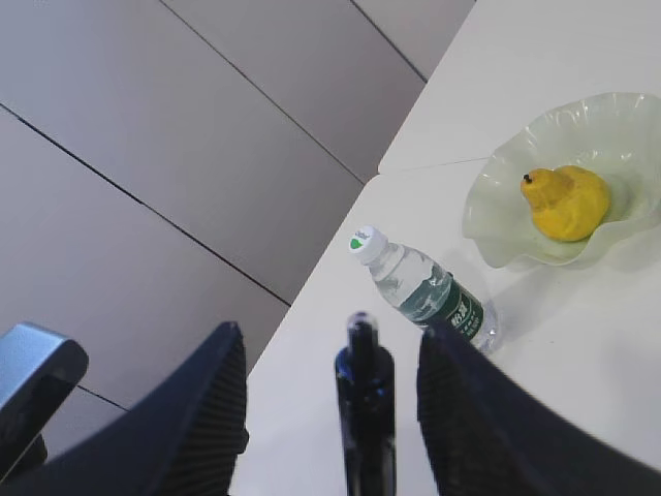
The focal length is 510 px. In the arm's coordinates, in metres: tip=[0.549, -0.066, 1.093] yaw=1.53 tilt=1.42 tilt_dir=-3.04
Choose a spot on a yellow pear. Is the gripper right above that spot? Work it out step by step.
Yellow pear: pixel (568, 196)
Where the gripper would land: below the picture
Gap right in the picture ≈ 0.054 m
Gap up in the picture ≈ 0.314 m
Picture right, in the arm's axes = (cos(yaw), sin(yaw)) = (cos(1.53), sin(1.53)) = (0.041, 0.999)
Picture up, in the arm's axes = (-sin(yaw), cos(yaw)) = (-0.999, 0.041)
Move = gap right * picture right + gap up * picture up = 0.054 * (0.041, 0.999) + 0.314 * (-0.999, 0.041) = (-0.311, 0.067) m
Target = tip + move = (0.549, -0.066) + (-0.311, 0.067) = (0.238, 0.001) m
Length of the move = sqrt((-0.311)^2 + 0.067^2) = 0.318 m
Lined up (within 0.02 m)? 0.318 >= 0.02, so no
